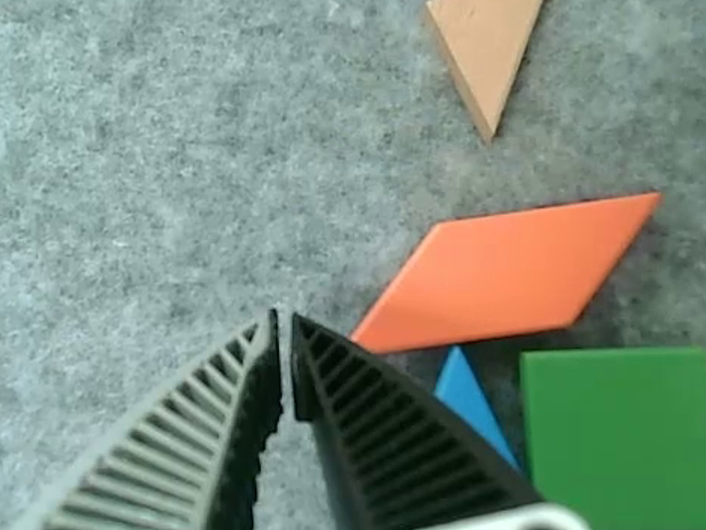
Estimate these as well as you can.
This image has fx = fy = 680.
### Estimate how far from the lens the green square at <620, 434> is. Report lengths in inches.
~5.3 inches

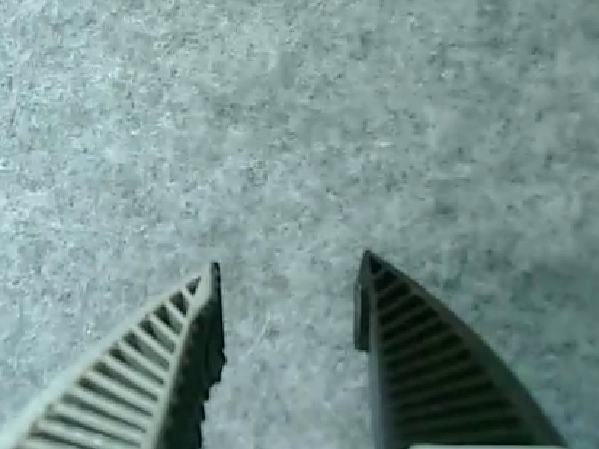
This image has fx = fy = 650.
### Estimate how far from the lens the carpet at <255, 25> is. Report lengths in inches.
~6.5 inches

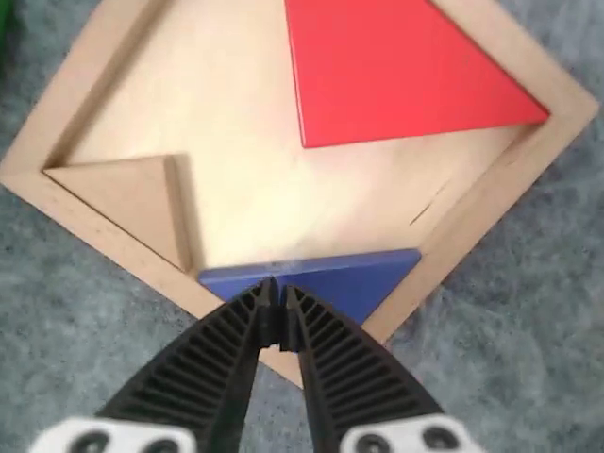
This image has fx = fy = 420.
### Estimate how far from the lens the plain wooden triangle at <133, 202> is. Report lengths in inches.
~5.0 inches

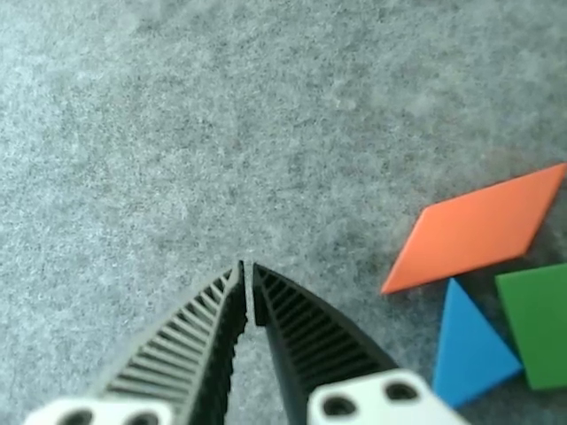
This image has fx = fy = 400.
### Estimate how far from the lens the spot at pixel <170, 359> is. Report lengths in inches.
~3.5 inches

